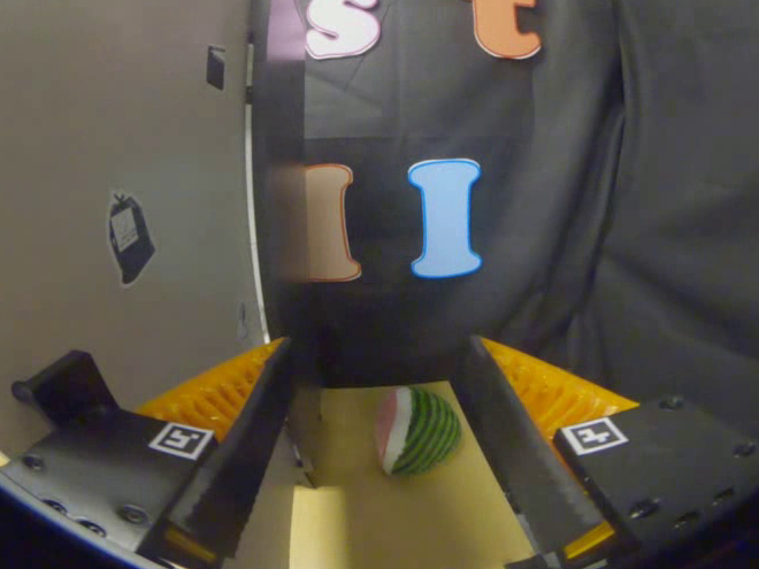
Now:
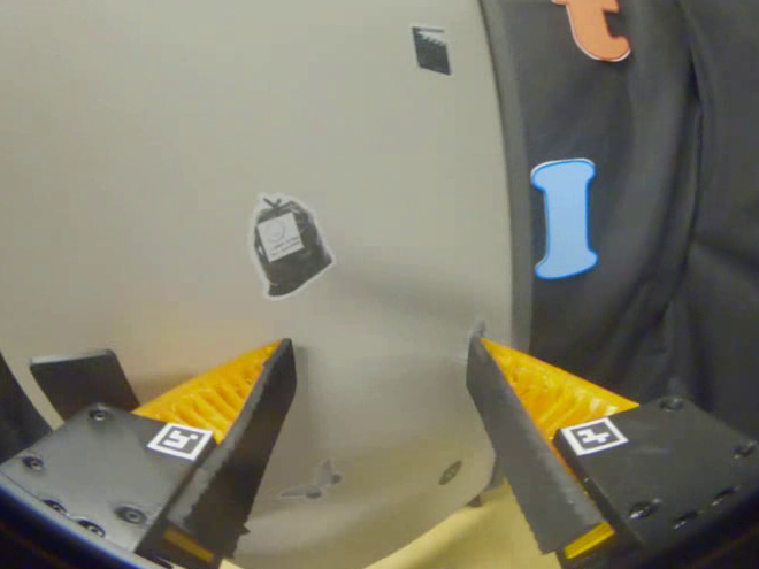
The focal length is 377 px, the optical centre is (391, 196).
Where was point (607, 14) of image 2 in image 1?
[520, 9]
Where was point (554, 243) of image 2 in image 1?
[432, 242]
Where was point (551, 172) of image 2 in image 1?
[430, 171]
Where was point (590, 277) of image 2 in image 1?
[472, 281]
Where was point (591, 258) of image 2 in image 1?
[474, 261]
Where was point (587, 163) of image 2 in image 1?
[471, 164]
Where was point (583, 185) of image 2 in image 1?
[466, 186]
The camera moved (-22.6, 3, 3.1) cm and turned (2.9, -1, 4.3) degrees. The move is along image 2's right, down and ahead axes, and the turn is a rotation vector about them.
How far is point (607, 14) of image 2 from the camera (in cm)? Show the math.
Same point in image 1: (520, 9)
Lens distortion: too large to triangulate
Depth by eye: about 61.6 cm
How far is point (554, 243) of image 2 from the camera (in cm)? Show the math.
Same point in image 1: (432, 242)
Lens distortion: too large to triangulate
Depth by eye: about 73.6 cm
